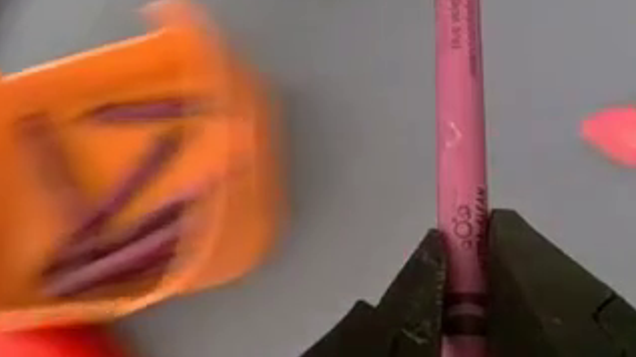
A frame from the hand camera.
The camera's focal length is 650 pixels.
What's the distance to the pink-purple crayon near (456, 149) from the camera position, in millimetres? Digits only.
100
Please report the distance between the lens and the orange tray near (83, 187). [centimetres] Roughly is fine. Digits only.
30
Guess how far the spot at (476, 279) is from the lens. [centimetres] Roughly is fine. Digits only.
9
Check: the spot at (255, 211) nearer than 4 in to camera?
no
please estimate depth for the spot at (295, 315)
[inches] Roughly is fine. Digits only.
10
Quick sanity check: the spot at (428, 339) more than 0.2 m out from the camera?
no
